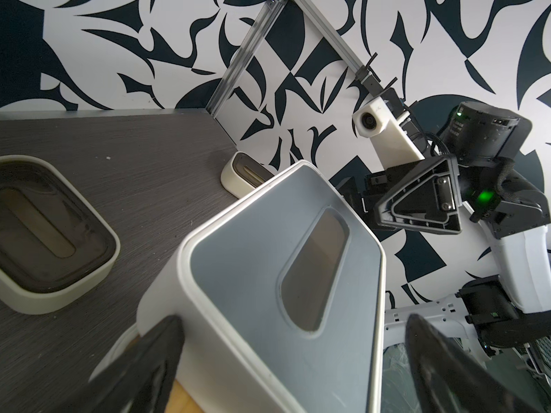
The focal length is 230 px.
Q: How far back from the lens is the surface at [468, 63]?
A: 20.9 inches from the camera.
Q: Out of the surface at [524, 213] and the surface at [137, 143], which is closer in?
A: The surface at [524, 213] is in front.
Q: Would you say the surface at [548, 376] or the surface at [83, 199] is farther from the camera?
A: My answer is the surface at [548, 376].
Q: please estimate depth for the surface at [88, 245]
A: 13.6 inches or so.
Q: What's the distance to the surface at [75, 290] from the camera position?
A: Roughly 12.6 inches from the viewpoint.
